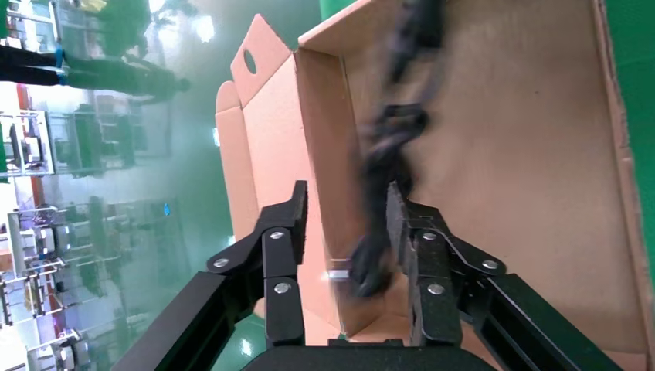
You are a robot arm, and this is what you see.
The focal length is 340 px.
Prompt: Of the two, the point at x=462, y=91 and the point at x=216, y=195, which one is farther back?
Response: the point at x=216, y=195

Prompt: please estimate depth for the point at x=455, y=52
Response: around 22.3 cm

Prompt: Please identify which of the point at x=215, y=182 and the point at x=510, y=55 is nearest the camera.
Response: the point at x=510, y=55

Prompt: Estimate, in the real 3D scene, the distance from the point at x=216, y=195 to the point at x=510, y=55.
Response: around 42.3 cm

Prompt: For this image, determine the depth of the point at x=619, y=297.
Response: around 18.5 cm

Prompt: At what distance from the camera does the point at x=507, y=113 appear?
Response: around 20.8 cm

